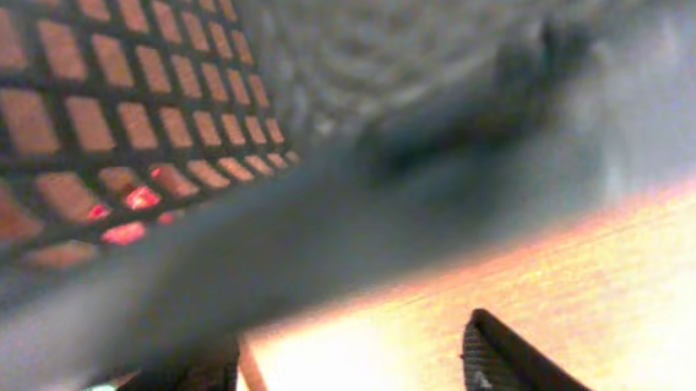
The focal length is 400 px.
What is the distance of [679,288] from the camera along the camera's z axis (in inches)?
10.22

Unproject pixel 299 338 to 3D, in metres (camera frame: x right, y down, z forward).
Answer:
(-0.043, 0.129, 0.359)

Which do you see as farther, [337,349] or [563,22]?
[337,349]

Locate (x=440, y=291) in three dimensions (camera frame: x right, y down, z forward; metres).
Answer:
(0.074, 0.076, 0.314)

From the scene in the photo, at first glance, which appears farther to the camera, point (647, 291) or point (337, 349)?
point (337, 349)

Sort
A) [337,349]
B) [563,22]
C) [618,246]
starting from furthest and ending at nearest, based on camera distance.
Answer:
[337,349]
[618,246]
[563,22]

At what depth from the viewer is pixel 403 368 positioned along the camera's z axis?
329 mm

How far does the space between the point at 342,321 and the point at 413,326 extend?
0.06 m

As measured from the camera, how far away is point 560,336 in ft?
0.94

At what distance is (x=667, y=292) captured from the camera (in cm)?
26.2

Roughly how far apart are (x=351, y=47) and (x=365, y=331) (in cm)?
22.9

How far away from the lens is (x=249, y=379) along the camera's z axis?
1.248 feet

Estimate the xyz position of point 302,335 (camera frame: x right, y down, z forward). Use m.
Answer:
(-0.041, 0.125, 0.358)

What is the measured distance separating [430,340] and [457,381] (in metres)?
0.04

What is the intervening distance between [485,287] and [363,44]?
0.671ft

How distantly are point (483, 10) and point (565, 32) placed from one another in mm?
55

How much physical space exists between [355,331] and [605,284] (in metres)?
0.20

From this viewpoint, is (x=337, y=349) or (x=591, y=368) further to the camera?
(x=337, y=349)

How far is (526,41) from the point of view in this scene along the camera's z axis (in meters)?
0.26

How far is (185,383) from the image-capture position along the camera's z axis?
0.07 metres

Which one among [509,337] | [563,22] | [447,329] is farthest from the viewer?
[447,329]

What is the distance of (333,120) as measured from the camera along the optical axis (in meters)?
0.30

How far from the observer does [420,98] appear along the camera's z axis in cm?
27.9
